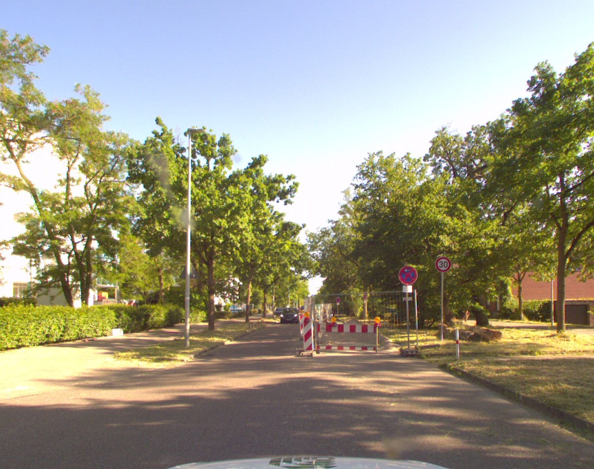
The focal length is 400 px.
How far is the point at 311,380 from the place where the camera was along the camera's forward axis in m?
8.02

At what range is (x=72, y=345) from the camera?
50.9 ft

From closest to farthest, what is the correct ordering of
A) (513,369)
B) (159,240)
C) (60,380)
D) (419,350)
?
(513,369) < (60,380) < (419,350) < (159,240)

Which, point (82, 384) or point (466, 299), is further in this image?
point (466, 299)

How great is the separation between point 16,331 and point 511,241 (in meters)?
21.5

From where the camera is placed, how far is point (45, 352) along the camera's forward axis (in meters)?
13.4

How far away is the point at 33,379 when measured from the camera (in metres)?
9.11

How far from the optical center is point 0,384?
8.33 m

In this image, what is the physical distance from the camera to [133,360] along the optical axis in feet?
40.1

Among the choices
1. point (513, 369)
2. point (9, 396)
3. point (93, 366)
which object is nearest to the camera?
point (9, 396)

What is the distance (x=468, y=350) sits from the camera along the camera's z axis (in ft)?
40.1

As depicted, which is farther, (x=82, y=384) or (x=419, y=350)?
(x=419, y=350)

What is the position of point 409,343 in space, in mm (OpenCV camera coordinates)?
(4255, 4097, 14839)

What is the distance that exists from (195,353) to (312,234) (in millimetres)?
38553

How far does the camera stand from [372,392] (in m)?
6.94

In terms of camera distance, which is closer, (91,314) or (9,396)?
(9,396)

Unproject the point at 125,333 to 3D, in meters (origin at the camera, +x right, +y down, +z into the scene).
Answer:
(-9.93, 5.64, 22.64)

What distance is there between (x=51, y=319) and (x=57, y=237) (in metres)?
11.8

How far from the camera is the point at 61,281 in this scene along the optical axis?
26.9 meters

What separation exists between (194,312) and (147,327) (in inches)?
406

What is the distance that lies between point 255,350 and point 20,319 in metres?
8.33

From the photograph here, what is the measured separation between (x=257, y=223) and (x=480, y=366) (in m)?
16.0

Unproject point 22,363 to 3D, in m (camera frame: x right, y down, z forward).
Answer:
(-7.93, 3.66, 11.13)
